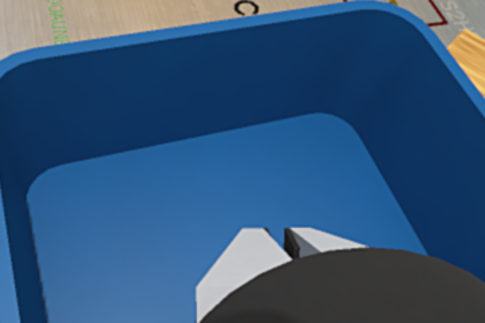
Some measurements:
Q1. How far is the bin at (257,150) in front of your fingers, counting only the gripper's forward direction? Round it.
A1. The bin at (257,150) is 14cm ahead.

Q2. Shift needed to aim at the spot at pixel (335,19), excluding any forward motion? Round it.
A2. 4cm to the right and 7cm up, roughly.

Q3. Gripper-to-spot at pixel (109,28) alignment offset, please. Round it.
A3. 8cm to the left and 7cm up, then it's aligned.

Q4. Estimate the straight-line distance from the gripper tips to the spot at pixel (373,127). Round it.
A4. I estimate 16cm.

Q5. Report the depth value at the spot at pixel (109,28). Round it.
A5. Around 33cm.

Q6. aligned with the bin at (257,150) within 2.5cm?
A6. yes

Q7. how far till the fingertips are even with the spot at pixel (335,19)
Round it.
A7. The spot at pixel (335,19) is 11cm ahead.

